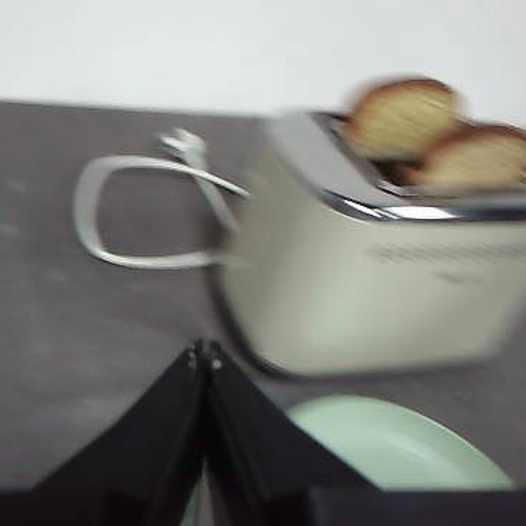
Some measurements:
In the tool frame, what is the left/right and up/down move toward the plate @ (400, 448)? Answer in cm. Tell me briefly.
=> 14.3 centimetres right and 24.5 centimetres down, roughly.
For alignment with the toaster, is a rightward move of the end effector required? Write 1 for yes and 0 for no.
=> 1
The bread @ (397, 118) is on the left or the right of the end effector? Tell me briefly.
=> My answer: right.
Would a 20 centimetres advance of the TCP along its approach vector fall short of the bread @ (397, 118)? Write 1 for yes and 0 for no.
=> 1
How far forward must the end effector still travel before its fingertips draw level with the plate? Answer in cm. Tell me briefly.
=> 28.0 centimetres along the approach axis.
